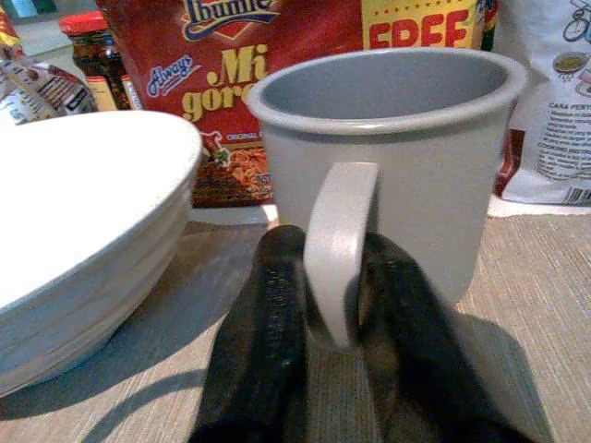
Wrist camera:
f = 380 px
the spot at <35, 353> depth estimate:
8.9 centimeters
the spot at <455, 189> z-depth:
9.9 centimeters
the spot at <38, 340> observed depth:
8.6 centimeters
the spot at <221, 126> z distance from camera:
19.2 centimeters
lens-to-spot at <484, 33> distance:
16.4 centimeters
